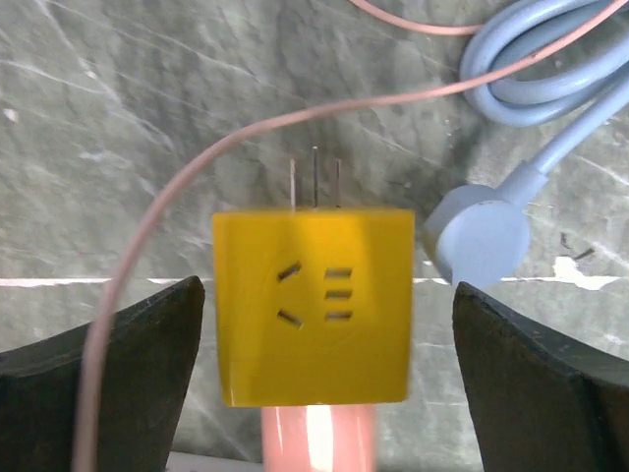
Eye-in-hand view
Of the white plug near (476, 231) or the yellow cube adapter, which would a left-moving sweep hit last?
Answer: the yellow cube adapter
Mirror the photo across its vertical centre line. From the yellow cube adapter, which way is the white plug now, right or left?
Answer: left
